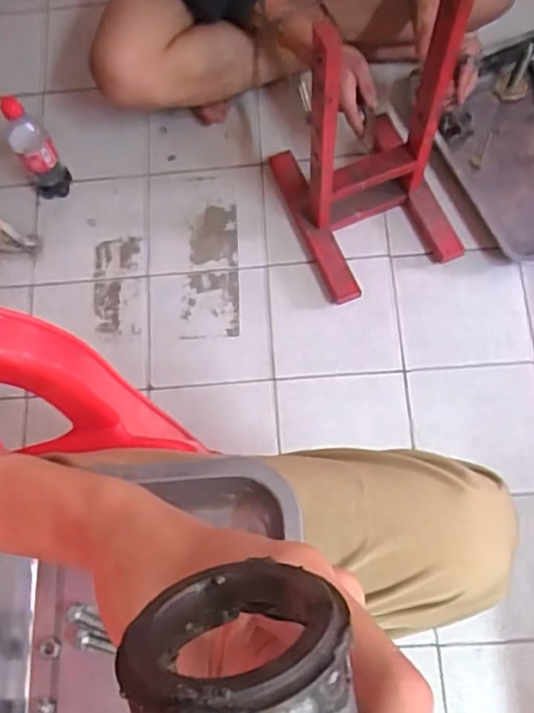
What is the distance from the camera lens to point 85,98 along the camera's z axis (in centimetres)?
134.8

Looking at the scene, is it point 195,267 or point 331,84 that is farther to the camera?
point 195,267

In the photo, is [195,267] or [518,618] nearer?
[518,618]

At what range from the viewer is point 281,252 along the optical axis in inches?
45.45

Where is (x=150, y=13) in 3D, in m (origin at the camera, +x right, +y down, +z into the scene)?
(-0.198, -0.574, 1.130)

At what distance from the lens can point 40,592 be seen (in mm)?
423

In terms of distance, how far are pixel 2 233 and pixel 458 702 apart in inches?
41.13

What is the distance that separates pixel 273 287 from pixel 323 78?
1.242 ft

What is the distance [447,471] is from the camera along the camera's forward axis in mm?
444

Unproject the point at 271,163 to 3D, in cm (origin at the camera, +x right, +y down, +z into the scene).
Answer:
(0.7, -36.0, 124.2)

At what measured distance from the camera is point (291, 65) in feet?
3.940

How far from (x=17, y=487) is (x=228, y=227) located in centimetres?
97.4

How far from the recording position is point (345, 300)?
110.6 cm

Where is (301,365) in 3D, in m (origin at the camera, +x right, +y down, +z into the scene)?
(0.057, 0.017, 1.080)

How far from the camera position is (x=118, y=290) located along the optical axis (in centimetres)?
114.0

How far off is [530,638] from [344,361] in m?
0.498

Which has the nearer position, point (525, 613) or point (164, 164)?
point (525, 613)

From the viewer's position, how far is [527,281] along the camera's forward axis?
3.603 ft

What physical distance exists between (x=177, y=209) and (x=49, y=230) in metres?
0.248

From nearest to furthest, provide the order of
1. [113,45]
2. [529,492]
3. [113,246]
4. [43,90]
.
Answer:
1. [529,492]
2. [113,45]
3. [113,246]
4. [43,90]

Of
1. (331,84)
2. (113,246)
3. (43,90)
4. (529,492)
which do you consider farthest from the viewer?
(43,90)

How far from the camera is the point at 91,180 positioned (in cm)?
124.6

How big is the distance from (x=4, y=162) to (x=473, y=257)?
3.076ft
